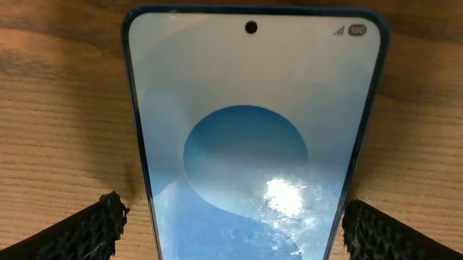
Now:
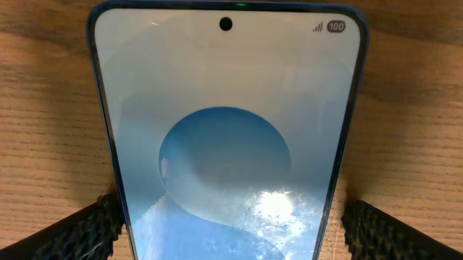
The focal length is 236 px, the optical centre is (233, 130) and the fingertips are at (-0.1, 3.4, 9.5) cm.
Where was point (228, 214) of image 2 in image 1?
[245, 206]
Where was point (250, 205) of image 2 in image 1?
[268, 198]
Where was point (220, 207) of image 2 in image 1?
[238, 199]
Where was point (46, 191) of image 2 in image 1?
[78, 180]
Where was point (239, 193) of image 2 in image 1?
[257, 186]
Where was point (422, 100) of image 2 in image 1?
[439, 101]
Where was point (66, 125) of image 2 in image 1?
[98, 120]
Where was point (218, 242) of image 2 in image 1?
[234, 232]
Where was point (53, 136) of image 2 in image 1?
[87, 129]
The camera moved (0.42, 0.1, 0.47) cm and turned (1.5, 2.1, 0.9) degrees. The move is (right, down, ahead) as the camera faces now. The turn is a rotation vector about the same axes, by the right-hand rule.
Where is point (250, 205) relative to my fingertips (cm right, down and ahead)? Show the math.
Match in image 1: (268, 198)
Lens distortion: small
Without the rotation = (268, 198) rotated by (-1.5, -2.1, -0.9) degrees = (261, 204)
Disparity in x = 261 - 250 = 11 px
Pixels from centre = 261 - 233 = 28 px
Depth = (focal length * move right - pixels from centre * move ahead) / disparity = (236 * 0.42 - 28 * 0.47) / 11 = (99.12 - 13.16) / 11 = 85.96 / 11 = 7.8 cm
Right of the camera = (x - centre x) * depth / focal length = (250 - 233) * 7.8 / 236 = 0.6 cm
Down from the camera = (y - centre y) * depth / focal length = (205 - 130) * 7.8 / 236 = 2.5 cm
From the fingertips = (right, down, depth) - fingertips = (0.6, 2.5, 7.8) - (-0.1, 3.4, 9.5) = (0.7, -0.9, -1.7) cm
Would closing now pinch that exact spot? maybe
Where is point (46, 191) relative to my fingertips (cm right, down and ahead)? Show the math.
Match in image 1: (78, 180)
Lens distortion: small
Without the rotation = (78, 180) rotated by (-1.5, -2.1, -0.9) degrees = (65, 190)
Disparity in x = 65 - 46 = 19 px
Pixels from centre = 65 - 233 = -168 px
Depth = (focal length * move right - pixels from centre * move ahead) / disparity = (236 * 0.42 - (-168) * 0.47) / 19 = (99.12 - (-78.96)) / 19 = 178.08 / 19 = 9.4 cm
Right of the camera = (x - centre x) * depth / focal length = (46 - 233) * 9.4 / 236 = -7.4 cm
Down from the camera = (y - centre y) * depth / focal length = (191 - 130) * 9.4 / 236 = 2.4 cm
From the fingertips = (right, down, depth) - fingertips = (-7.4, 2.4, 9.4) - (-0.1, 3.4, 9.5) = (-7.3, -1.0, -0.1) cm
Would closing now pinch that exact spot? no
